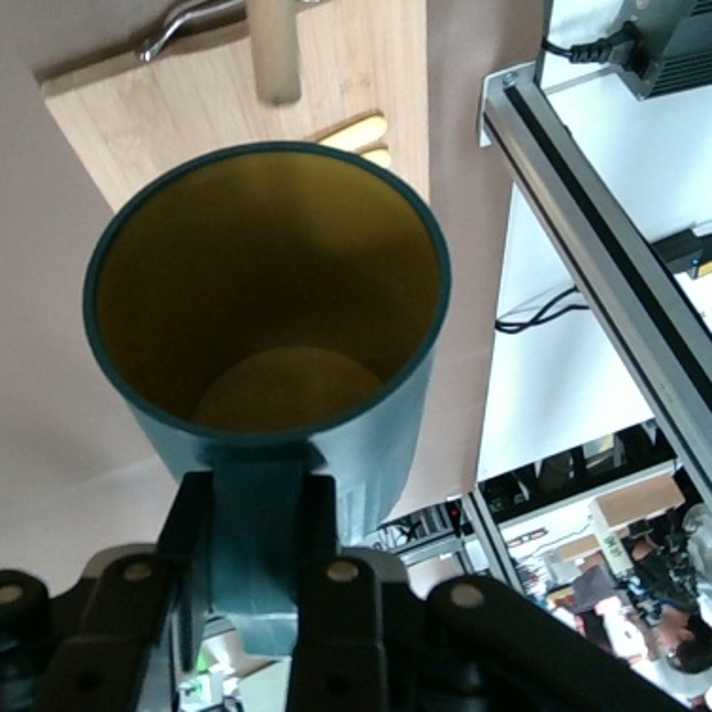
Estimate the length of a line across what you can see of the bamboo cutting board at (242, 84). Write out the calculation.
Physical span: about 25.1 cm
Endpoints: (44, 92), (425, 78)
Span in pixels = sqrt((425 - 44)^2 + (92 - 78)^2) = 381 px
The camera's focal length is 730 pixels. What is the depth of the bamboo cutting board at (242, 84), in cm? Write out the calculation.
Distance from the camera = focal length * physical span / span in pixels = 730 * 25.1 / 381 = 48.1 cm
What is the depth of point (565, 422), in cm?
140.5
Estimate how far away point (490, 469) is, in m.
1.525
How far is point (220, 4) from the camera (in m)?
0.423
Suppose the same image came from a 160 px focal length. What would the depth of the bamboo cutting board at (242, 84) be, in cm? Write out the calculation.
Distance from the camera = focal length * physical span / span in pixels = 160 * 25.1 / 381 = 10.5 cm
